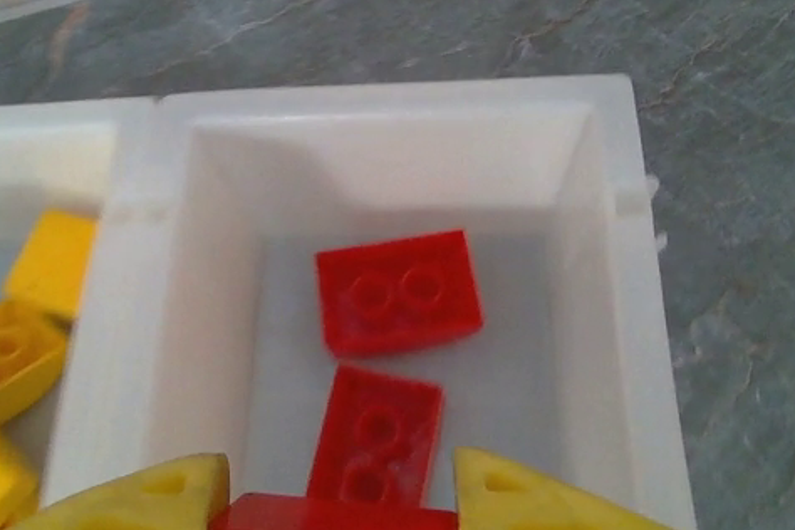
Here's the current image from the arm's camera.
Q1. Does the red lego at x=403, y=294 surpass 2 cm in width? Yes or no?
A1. yes

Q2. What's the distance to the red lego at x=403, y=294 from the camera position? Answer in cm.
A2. 20.0 cm

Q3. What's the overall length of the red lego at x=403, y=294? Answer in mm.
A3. 46 mm

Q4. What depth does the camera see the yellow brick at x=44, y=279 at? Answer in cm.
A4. 21.0 cm

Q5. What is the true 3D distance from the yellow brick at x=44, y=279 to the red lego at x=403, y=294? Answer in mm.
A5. 115 mm

